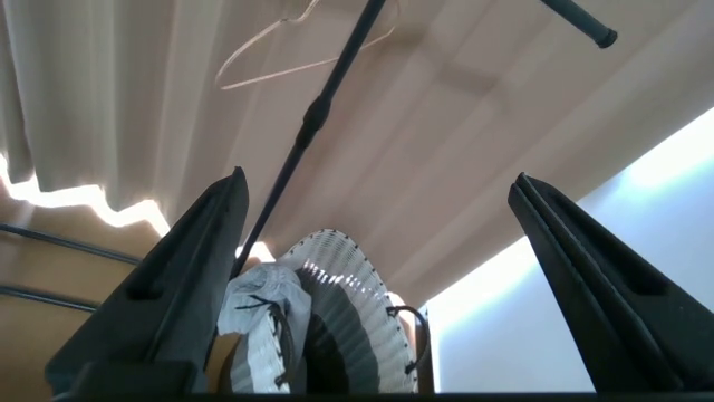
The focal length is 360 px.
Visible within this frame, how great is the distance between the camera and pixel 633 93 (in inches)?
32.47

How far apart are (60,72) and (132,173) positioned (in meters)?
0.34

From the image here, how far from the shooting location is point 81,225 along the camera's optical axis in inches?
40.27

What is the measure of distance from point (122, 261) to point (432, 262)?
3.264ft

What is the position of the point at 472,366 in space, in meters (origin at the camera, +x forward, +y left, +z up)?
(1.111, -0.366, -0.503)

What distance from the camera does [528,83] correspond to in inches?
34.05

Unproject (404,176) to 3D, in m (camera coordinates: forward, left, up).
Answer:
(1.092, -0.152, 0.079)

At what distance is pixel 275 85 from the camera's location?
83.6 cm

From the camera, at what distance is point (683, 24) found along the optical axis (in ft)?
2.33

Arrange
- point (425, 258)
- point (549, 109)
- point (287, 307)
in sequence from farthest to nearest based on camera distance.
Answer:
point (425, 258)
point (549, 109)
point (287, 307)

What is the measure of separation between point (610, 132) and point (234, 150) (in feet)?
3.22

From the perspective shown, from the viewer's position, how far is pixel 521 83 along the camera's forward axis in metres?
0.87

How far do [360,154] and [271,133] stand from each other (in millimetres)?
254

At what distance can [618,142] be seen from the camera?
3.049 ft

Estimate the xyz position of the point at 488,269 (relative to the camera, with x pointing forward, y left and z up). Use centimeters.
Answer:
(118.2, -43.9, -21.6)

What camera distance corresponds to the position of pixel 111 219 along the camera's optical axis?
42.09 inches

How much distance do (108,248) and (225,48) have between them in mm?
677

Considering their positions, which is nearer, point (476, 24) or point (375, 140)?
point (476, 24)

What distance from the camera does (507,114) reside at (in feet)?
3.03

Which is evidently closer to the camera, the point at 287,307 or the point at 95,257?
the point at 287,307

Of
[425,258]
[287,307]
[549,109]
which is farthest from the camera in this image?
[425,258]

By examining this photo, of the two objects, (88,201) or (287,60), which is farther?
(88,201)

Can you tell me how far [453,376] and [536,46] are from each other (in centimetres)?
97.6
